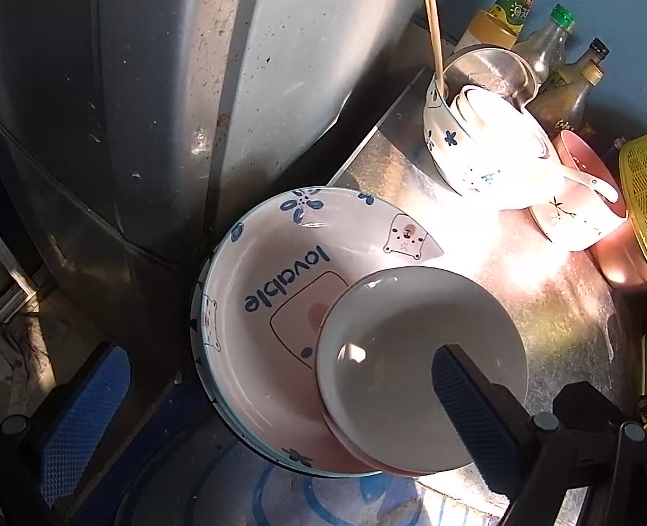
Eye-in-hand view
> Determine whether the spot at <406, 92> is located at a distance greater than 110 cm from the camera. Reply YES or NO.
NO.
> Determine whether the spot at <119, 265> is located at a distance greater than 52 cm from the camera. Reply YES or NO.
NO.
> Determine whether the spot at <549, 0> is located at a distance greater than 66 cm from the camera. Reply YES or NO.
NO.
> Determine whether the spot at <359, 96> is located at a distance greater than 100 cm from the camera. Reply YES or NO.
NO.
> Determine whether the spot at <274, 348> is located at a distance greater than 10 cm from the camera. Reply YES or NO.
YES.
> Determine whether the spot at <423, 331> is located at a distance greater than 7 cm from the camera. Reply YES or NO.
YES.
